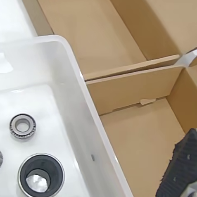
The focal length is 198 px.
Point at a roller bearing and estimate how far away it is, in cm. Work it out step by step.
Location: (22, 127)
Endpoints: (9, 126), (35, 126)
Apparent size = 35 - 9 = 26 px
True size: about 3.7 cm
Depth = focal length * true size / apparent size = 198 * 3.7 / 26 = 28.2 cm
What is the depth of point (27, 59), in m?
0.271
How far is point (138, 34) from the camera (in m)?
0.409
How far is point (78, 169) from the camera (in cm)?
30.0
